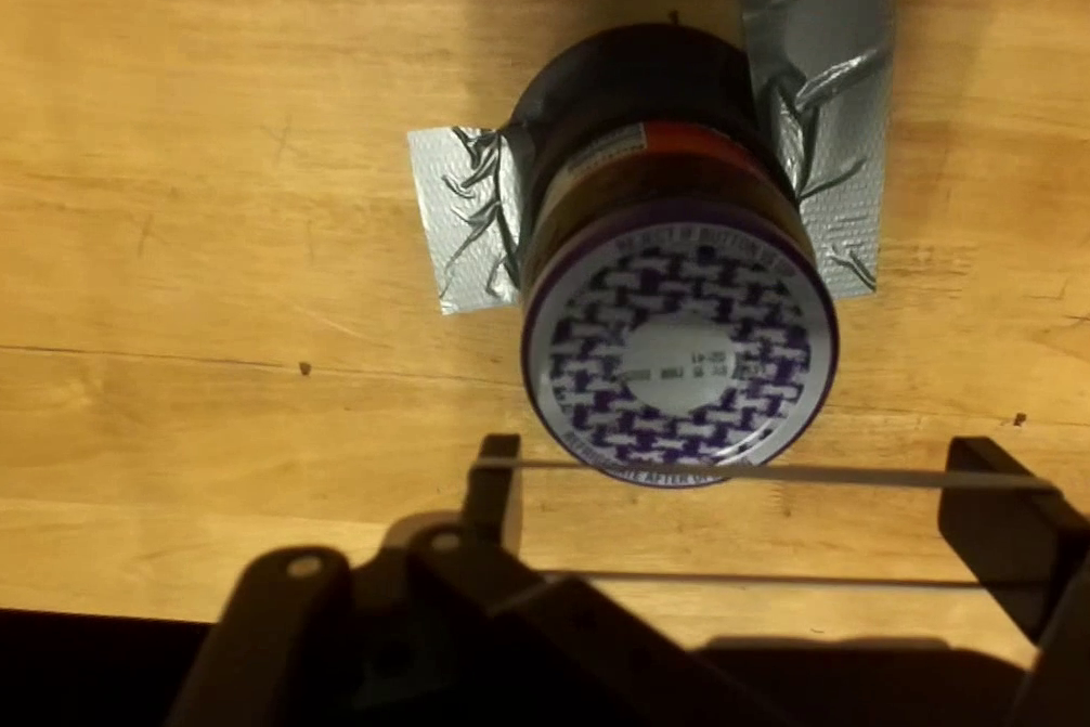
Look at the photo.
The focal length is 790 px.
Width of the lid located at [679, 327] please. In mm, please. 62 mm
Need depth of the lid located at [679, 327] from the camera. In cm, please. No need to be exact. 16 cm
